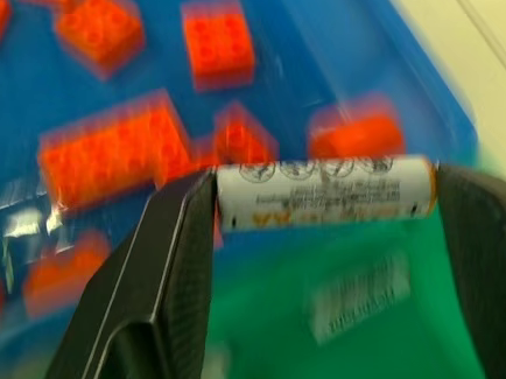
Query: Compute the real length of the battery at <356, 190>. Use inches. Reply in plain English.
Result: The physical length of the battery at <356, 190> comes to roughly 1.8 inches.
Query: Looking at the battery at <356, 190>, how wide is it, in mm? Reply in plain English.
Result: The real width of the battery at <356, 190> is roughly 14 millimeters.
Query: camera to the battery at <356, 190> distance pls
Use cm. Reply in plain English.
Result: The battery at <356, 190> is at a depth of 9.9 centimeters.
